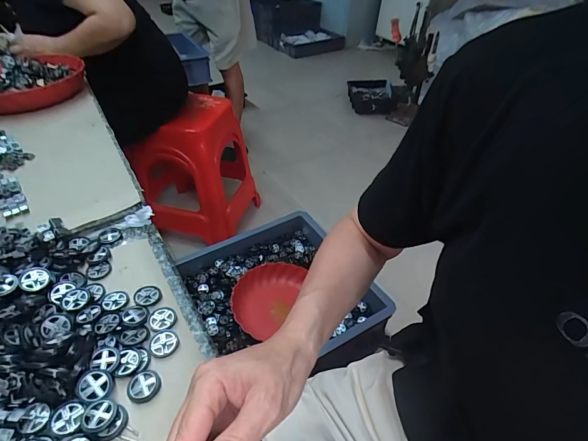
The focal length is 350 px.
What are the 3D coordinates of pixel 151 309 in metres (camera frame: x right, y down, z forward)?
(-0.149, 0.093, 0.370)

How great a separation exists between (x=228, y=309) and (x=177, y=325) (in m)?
0.53

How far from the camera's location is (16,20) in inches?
37.21

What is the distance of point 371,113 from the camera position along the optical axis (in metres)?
2.25

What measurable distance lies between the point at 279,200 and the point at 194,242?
0.47m

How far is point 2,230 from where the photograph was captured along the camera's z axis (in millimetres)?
418

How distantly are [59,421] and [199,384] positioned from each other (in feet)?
0.53

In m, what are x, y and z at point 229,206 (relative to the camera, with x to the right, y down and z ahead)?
(-0.246, -0.053, 1.341)

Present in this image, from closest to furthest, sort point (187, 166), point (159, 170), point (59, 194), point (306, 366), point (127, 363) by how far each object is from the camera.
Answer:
point (306, 366) < point (127, 363) < point (59, 194) < point (187, 166) < point (159, 170)

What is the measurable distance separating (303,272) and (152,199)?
937 mm

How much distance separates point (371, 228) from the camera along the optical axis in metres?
0.36

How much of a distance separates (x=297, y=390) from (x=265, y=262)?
0.74m

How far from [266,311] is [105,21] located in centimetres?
79.3

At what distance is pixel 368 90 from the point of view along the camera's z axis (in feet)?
7.68

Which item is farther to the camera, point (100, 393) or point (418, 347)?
point (418, 347)

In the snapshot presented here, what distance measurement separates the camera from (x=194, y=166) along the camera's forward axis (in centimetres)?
122.8

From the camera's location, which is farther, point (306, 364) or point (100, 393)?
point (100, 393)

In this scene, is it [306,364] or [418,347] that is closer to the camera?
[306,364]

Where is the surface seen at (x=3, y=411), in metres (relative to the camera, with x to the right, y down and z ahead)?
(-0.231, 0.152, 0.281)

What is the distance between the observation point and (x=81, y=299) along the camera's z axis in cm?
37.1

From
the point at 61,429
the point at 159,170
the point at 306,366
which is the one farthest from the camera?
the point at 159,170

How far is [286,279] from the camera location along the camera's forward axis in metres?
0.95

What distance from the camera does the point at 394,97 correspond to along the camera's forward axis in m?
2.29
